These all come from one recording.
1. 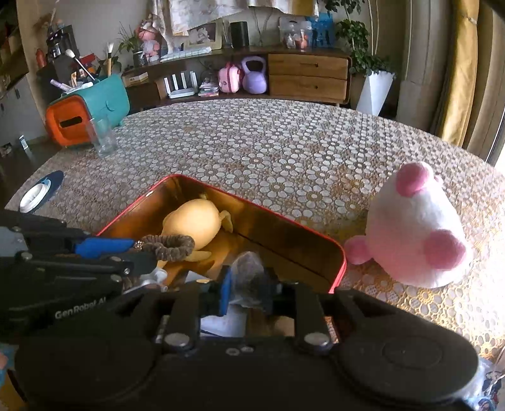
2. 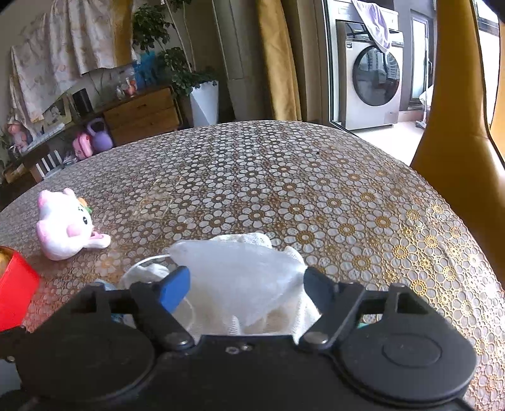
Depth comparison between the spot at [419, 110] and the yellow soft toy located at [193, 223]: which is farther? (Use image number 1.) The spot at [419, 110], I'd say.
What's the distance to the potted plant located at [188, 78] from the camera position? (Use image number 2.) Looks like 136.9 centimeters.
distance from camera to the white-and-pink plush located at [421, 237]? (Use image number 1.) Somewhere near 14.2 centimeters.
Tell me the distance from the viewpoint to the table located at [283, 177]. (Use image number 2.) Looks like 33.5 centimeters.
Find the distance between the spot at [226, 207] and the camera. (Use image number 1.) Close to 21.6 centimeters.
